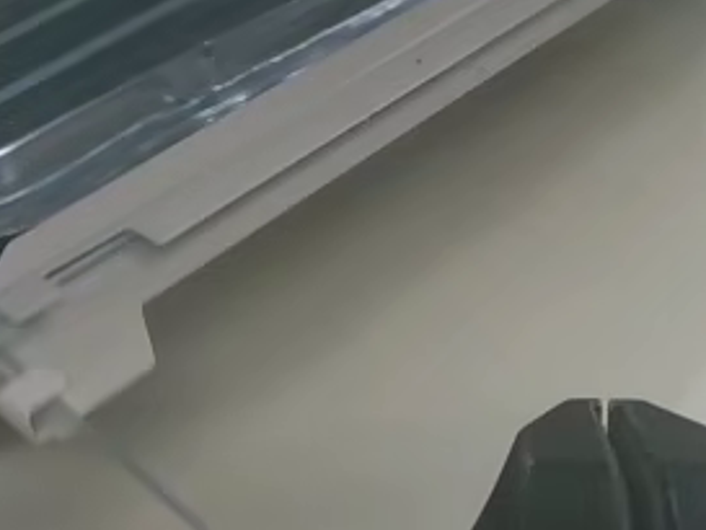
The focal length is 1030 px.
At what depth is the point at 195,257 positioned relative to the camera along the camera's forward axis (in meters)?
0.170

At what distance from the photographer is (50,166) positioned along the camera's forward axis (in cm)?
18.6

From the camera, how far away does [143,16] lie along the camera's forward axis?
218mm

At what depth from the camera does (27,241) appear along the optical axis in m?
0.163

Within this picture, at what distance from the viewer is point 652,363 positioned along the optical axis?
180 millimetres

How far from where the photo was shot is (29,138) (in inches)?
7.58

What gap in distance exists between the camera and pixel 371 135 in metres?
0.190

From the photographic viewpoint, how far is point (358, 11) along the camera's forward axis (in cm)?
21.6

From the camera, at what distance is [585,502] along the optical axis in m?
0.071
